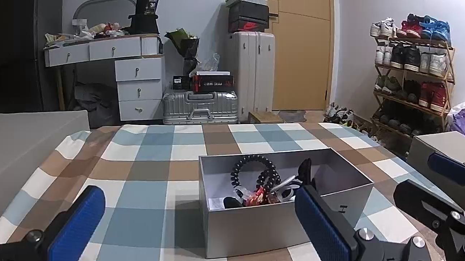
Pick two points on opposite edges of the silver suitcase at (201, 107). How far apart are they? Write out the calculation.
Actual size ≈ 46.5 cm
Edges: (163, 107), (237, 107)
Size in the image = 237 - 163 = 74 px
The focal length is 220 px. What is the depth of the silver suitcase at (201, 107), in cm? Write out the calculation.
Depth = focal length · actual size / size in the image = 220 · 46.5 / 74 = 138.2 cm
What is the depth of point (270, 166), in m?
0.235
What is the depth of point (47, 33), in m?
1.463
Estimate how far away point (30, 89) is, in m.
1.422
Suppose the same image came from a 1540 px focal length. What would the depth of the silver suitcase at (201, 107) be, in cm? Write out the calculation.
Depth = focal length · actual size / size in the image = 1540 · 46.5 / 74 = 967.7 cm
